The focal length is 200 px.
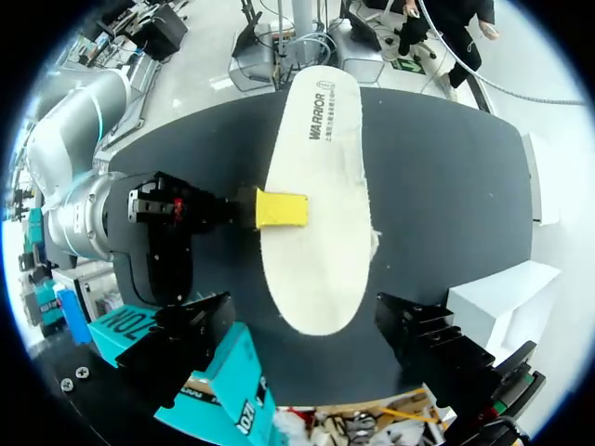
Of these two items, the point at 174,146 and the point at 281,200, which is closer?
the point at 281,200

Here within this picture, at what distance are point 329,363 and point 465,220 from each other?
38.2cm

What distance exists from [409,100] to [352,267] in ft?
1.102

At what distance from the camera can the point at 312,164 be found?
0.146 meters

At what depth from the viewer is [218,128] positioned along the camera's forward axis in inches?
11.66

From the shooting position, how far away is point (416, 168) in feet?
0.920

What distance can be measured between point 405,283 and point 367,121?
0.283m

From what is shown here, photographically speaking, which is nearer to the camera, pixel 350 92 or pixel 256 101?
pixel 350 92

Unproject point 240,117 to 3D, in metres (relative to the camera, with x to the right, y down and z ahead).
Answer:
(-0.108, -0.193, 0.292)

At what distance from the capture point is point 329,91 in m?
0.148

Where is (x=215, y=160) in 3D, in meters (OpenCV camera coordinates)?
(-0.150, -0.117, 0.300)

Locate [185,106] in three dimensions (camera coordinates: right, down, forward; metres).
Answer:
(-0.826, -0.861, 1.007)

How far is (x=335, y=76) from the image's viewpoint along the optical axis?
0.149 metres

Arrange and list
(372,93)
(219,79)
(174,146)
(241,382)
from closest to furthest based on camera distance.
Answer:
(241,382) → (372,93) → (174,146) → (219,79)

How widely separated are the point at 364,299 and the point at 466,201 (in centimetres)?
27.1

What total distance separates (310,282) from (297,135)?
11.7 cm

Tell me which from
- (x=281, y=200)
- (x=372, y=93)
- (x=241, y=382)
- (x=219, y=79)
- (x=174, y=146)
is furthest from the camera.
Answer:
(x=219, y=79)

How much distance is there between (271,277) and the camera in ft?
0.481

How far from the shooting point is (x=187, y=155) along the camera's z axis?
304 mm

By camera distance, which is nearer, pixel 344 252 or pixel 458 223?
pixel 344 252

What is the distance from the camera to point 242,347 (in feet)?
0.897

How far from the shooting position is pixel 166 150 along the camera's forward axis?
0.306 metres

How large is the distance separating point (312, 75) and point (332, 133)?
0.236 feet
